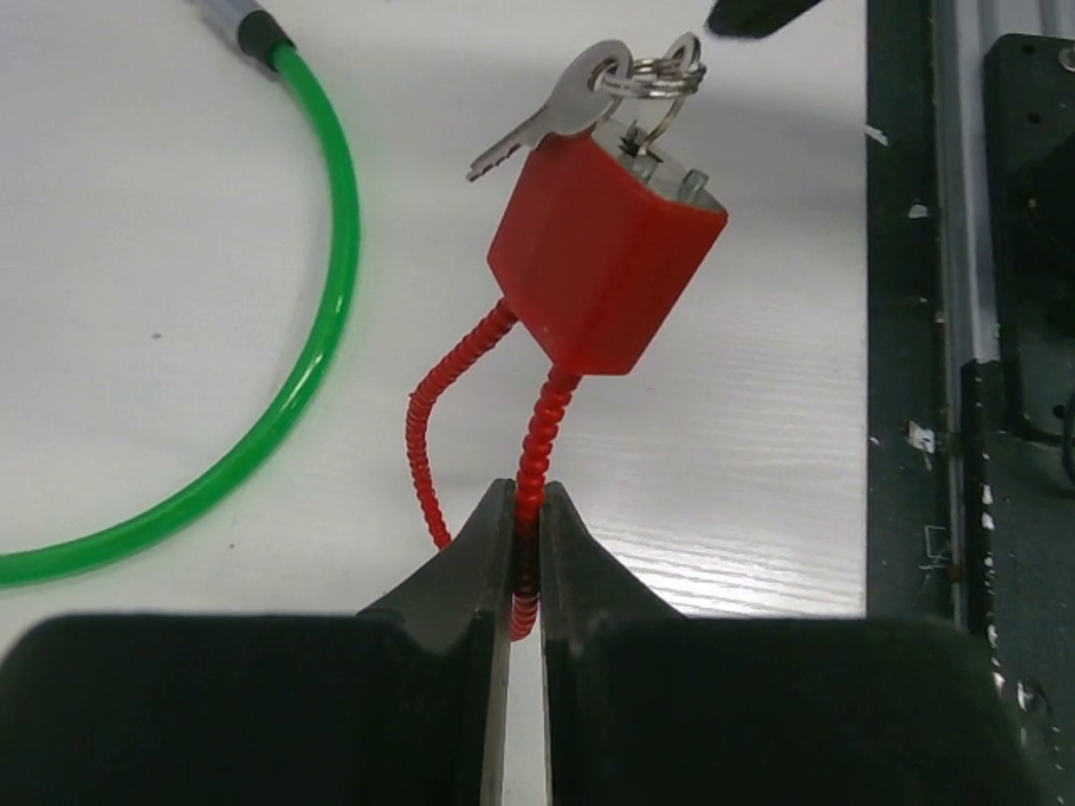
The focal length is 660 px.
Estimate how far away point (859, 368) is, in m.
0.27
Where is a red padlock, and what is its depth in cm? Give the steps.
Position in the image: (610, 227)
Edges: (532, 335), (654, 150)
Apparent span = √((654 − 532)² + (335 − 150)²) = 222 px
Actual span ≈ 3.1 cm
Distance = focal length × actual span ÷ apparent span = 660 × 3.1 ÷ 222 = 9.2 cm
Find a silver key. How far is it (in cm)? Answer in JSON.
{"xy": [576, 104], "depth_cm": 8.8}
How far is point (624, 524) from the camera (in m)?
0.24
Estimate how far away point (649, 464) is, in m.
0.25
